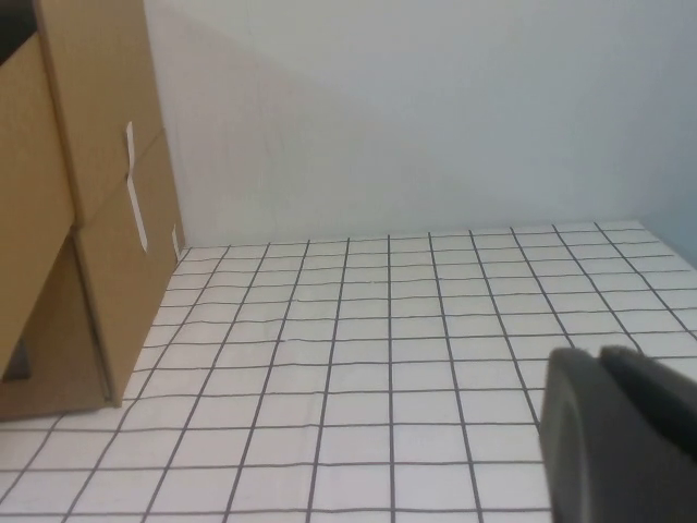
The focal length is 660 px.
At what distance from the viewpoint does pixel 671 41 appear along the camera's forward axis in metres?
0.652

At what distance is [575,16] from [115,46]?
1.406ft

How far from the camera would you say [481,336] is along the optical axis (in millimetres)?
526

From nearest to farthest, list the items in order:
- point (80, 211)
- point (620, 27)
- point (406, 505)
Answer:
1. point (406, 505)
2. point (80, 211)
3. point (620, 27)

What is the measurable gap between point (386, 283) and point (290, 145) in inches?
7.64

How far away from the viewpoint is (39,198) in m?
0.367

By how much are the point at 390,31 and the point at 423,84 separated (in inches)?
2.45

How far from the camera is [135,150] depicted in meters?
0.573

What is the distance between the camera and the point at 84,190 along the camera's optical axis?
0.435 metres

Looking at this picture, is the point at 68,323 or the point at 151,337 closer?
the point at 68,323

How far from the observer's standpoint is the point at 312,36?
66.0 centimetres

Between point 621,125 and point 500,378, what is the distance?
0.362 m

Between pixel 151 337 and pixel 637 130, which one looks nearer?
pixel 151 337

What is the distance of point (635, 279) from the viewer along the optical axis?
598mm

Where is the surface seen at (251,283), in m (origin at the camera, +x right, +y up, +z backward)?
(-0.089, -0.015, -0.658)

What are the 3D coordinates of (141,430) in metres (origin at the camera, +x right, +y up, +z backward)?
(-0.135, -0.110, -0.450)

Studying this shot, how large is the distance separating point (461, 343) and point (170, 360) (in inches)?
9.16

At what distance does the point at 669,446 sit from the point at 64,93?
411 millimetres

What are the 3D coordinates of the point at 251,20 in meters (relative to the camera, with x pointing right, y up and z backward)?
(-0.088, 0.246, -0.655)

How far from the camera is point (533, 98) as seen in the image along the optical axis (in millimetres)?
680

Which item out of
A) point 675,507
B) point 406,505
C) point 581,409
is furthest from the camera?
point 406,505

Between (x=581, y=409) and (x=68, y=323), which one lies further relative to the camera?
(x=68, y=323)

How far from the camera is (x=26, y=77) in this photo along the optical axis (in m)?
0.363
